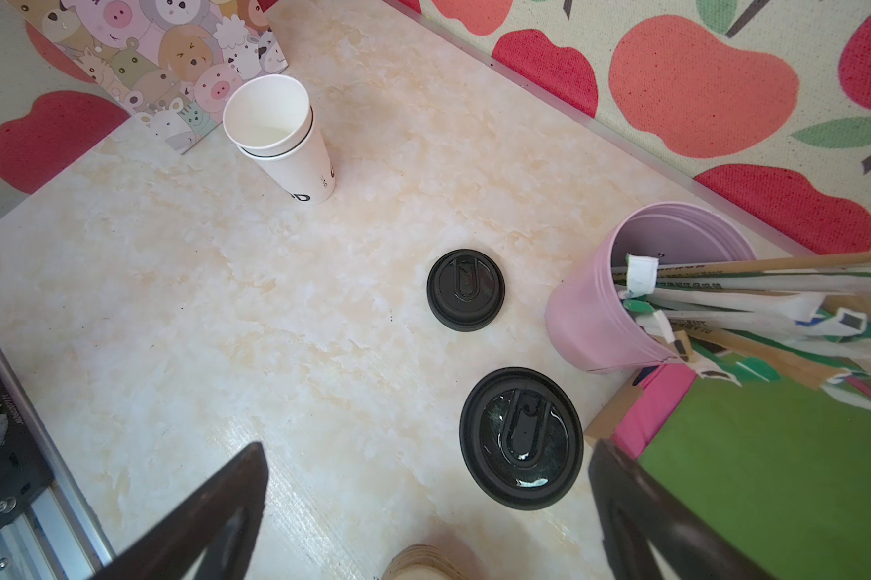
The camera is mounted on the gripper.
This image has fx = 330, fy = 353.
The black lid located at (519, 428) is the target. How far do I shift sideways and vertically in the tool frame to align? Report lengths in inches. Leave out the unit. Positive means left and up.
[-2.6, -4.3]

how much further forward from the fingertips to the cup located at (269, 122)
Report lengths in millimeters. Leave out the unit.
326

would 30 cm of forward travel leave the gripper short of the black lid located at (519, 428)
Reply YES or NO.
NO.

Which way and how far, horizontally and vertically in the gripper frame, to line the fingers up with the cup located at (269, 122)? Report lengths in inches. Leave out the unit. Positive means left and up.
[6.8, 2.5]

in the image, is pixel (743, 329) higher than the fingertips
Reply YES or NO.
YES.

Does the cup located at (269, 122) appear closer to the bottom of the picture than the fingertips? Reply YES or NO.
NO.

